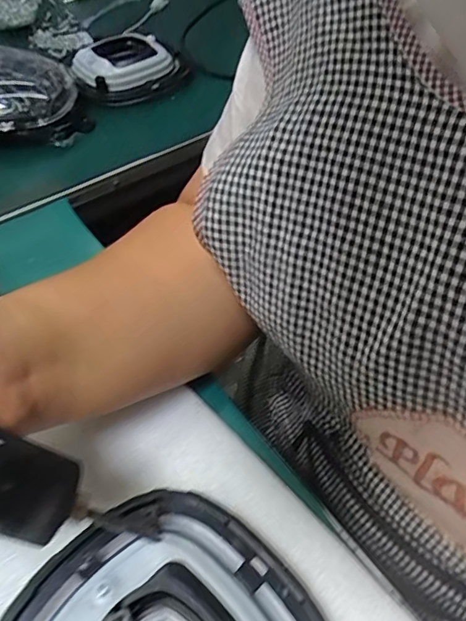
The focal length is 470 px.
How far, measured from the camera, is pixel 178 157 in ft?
1.622

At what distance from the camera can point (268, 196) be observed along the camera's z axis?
222 millimetres

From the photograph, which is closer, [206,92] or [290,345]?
[290,345]

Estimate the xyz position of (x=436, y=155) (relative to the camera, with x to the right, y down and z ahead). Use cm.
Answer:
(7.6, -5.8, 17.7)

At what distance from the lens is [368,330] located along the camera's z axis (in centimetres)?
20.5

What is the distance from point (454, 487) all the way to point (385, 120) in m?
0.165

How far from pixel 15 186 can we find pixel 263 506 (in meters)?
0.355

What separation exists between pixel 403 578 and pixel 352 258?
0.813ft

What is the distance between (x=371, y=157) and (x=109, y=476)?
21.5 centimetres

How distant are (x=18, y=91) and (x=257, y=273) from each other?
0.369m

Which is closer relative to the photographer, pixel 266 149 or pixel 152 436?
pixel 266 149

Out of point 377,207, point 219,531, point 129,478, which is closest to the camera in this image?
point 377,207

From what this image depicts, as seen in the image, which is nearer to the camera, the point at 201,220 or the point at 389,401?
the point at 389,401

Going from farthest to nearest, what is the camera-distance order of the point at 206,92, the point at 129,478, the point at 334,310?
the point at 206,92 > the point at 129,478 > the point at 334,310

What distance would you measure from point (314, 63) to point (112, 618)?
10.27 inches

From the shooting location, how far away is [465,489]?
0.696 ft

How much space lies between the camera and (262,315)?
249 millimetres

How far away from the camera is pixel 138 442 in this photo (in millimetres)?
281

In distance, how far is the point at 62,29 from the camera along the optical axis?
62.3 centimetres

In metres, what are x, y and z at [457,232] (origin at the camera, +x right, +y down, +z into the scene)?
(0.080, -0.028, 0.169)

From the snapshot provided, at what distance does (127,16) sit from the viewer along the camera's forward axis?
660mm

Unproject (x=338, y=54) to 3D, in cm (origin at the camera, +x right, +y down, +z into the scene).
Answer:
(4.7, -11.3, 20.9)

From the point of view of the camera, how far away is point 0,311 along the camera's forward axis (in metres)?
0.206
